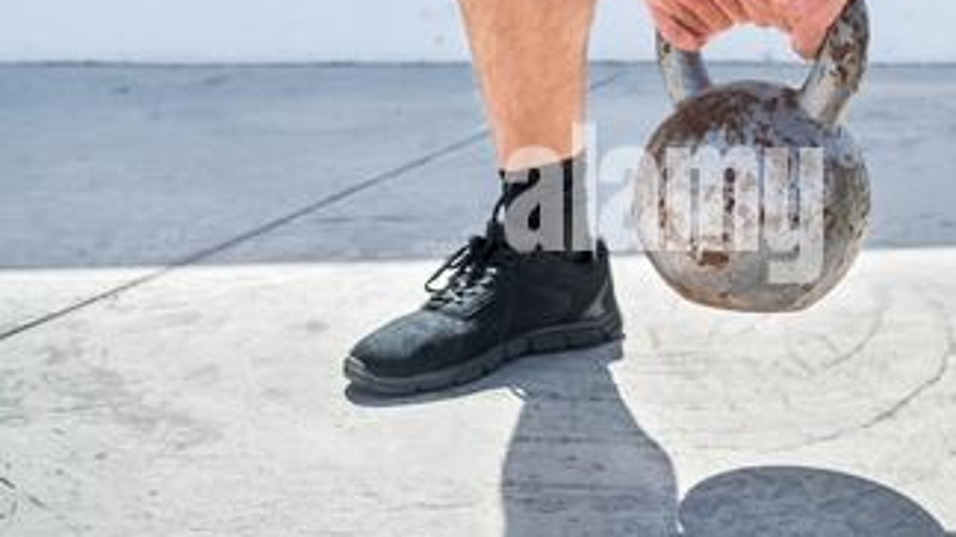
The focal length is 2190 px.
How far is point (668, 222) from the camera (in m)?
1.74
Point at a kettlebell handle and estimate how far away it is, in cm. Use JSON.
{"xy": [815, 87], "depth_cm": 176.1}
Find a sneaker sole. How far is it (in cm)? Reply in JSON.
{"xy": [488, 358], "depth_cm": 211.0}
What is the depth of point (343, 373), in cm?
210.4
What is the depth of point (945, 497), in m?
1.81
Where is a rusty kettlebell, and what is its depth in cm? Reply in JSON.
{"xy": [756, 181], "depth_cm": 170.1}
